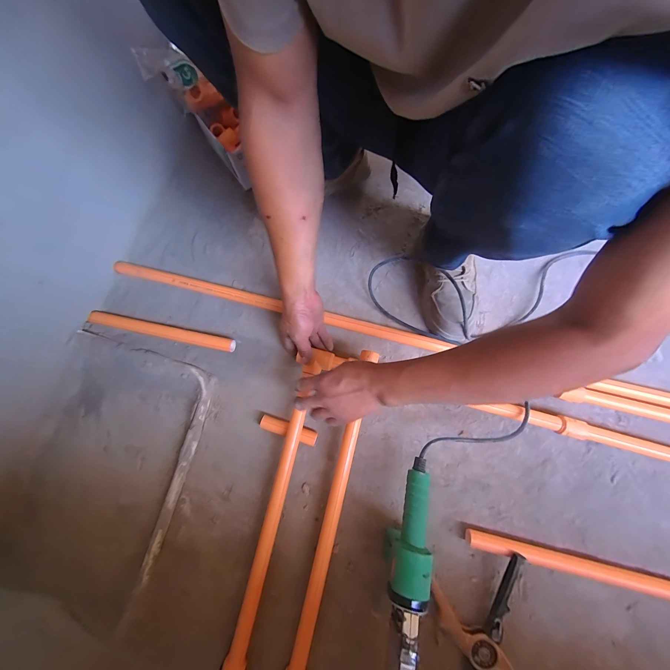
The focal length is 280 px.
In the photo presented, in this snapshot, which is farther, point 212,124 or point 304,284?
point 212,124

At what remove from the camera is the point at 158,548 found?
18.95 inches

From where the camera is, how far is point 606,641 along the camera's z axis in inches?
17.42

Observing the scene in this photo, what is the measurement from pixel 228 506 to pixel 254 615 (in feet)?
0.534

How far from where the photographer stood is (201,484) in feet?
1.698

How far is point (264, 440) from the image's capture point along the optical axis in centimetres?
53.9

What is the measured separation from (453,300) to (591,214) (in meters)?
0.367

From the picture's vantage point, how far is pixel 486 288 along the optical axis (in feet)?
2.025

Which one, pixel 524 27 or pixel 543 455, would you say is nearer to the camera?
pixel 524 27

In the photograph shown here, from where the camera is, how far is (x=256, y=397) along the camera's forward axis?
0.557 metres

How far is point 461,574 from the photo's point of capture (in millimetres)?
474

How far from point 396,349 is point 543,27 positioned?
48.1cm

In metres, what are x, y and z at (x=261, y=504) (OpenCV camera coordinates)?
(-0.134, 0.307, 0.511)

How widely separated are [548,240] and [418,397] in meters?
0.205

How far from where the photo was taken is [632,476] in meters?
0.510

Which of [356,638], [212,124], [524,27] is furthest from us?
[212,124]

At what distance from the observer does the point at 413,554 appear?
0.392 m

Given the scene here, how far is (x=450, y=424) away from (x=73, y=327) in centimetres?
76.9

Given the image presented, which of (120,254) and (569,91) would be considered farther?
(120,254)

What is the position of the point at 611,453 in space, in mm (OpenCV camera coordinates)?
(512, 219, 521)

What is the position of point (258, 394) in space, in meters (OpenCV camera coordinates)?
(-0.153, 0.119, 0.559)

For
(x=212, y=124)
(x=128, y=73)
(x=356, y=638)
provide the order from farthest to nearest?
(x=212, y=124) > (x=128, y=73) > (x=356, y=638)

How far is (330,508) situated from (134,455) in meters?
0.385
